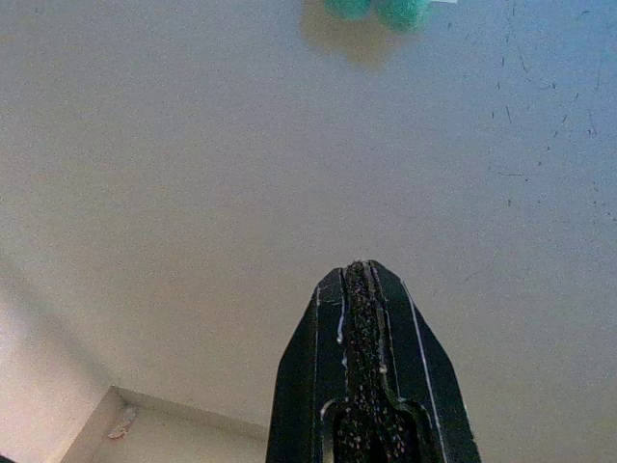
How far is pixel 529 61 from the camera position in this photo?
21.2 centimetres

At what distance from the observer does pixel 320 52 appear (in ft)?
0.797

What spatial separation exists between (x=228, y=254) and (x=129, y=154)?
0.445ft

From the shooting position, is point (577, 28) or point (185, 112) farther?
point (185, 112)

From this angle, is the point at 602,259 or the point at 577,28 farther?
the point at 602,259

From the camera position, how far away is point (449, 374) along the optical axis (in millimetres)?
73

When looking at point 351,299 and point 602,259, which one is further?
point 602,259

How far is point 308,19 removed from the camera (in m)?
0.232

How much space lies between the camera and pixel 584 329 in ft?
1.078

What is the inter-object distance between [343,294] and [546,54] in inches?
7.86

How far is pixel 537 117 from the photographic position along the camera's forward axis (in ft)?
0.753

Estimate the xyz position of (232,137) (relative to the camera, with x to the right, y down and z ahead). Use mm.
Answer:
(-63, -76, 311)

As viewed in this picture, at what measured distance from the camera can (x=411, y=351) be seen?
0.243ft

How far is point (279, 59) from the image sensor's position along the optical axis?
10.02 inches

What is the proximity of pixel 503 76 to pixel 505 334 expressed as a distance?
24.2 centimetres

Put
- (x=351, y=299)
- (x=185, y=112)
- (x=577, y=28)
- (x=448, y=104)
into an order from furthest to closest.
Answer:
1. (x=185, y=112)
2. (x=448, y=104)
3. (x=577, y=28)
4. (x=351, y=299)

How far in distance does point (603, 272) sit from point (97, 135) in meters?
0.433

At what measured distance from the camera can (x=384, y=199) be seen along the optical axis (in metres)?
0.304

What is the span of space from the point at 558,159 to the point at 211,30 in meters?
0.236

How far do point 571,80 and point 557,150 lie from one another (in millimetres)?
43

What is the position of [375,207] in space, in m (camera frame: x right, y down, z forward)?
(0.050, -0.020, 0.313)

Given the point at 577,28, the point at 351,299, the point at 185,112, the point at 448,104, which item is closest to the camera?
the point at 351,299

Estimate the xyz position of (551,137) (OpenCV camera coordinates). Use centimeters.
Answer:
(14.3, -5.8, 23.5)
